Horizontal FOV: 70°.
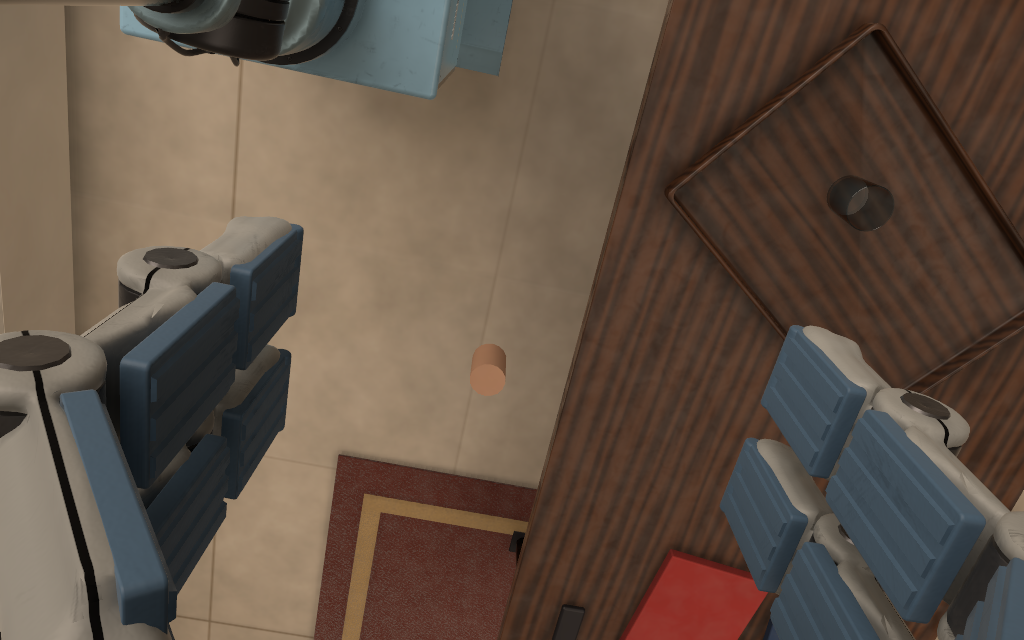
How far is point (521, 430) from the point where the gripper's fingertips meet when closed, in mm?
1704

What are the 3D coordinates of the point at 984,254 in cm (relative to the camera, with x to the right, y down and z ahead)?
(77.4, -10.7, 119.2)

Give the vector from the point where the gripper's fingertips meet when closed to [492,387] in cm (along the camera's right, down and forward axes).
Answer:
(-3.6, 9.7, 106.8)

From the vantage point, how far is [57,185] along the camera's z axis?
148.5 centimetres

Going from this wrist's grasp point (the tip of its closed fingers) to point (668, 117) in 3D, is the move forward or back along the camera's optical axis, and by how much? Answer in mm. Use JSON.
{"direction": "forward", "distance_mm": 970}

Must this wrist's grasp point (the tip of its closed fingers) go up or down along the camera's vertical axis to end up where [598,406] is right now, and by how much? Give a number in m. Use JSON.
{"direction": "down", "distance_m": 0.141}

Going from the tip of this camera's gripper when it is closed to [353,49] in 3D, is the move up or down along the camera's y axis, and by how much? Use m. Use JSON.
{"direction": "up", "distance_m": 0.354}

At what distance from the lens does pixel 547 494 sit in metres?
1.399

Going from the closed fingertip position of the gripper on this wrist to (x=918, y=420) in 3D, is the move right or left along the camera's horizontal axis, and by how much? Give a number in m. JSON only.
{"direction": "right", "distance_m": 0.062}

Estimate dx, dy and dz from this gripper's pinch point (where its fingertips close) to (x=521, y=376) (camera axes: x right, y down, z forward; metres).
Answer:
(0.020, 0.122, 1.623)

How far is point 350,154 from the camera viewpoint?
5.125 ft

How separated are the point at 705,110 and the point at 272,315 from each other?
1084 mm

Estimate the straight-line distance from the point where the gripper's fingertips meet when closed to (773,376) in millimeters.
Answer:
52

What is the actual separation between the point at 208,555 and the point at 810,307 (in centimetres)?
168.1

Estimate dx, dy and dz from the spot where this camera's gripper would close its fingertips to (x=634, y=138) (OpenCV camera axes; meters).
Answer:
(0.189, -0.301, 0.996)

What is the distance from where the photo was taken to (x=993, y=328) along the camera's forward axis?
4.081ft

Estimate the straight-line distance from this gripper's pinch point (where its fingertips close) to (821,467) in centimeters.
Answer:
5.6

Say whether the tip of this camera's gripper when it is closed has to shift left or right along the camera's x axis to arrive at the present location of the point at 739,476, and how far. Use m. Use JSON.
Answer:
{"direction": "right", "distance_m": 0.047}

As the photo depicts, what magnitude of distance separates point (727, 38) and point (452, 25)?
408 millimetres

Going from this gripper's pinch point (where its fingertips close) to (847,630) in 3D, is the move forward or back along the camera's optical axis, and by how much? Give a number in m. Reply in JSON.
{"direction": "back", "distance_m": 0.034}
